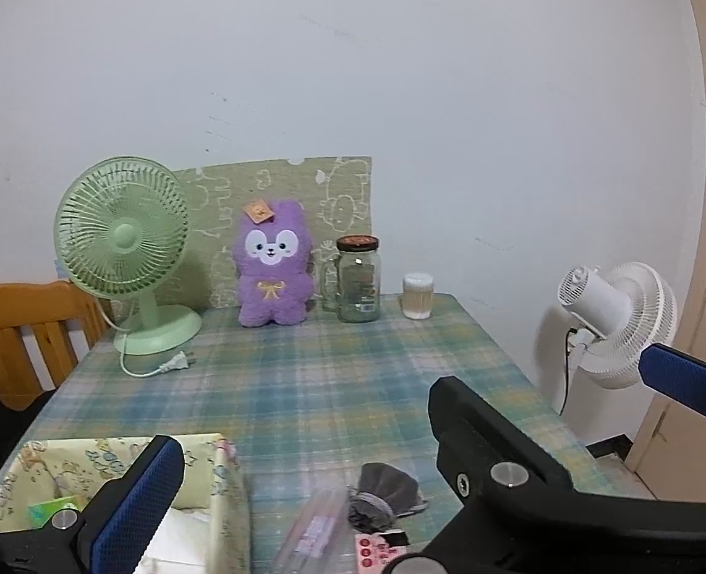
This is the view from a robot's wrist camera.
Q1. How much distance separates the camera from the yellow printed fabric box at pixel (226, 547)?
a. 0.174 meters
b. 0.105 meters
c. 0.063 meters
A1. a

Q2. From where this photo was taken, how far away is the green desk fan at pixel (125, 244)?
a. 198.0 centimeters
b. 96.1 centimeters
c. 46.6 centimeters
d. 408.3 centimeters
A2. c

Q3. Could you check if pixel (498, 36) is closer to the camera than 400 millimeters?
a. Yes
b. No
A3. b

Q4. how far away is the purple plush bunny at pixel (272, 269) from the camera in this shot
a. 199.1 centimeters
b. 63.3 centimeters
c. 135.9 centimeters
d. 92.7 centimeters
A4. b

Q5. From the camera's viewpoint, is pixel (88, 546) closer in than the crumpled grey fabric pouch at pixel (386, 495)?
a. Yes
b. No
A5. a

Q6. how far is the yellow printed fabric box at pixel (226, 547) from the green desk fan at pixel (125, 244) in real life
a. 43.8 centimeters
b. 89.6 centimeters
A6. a

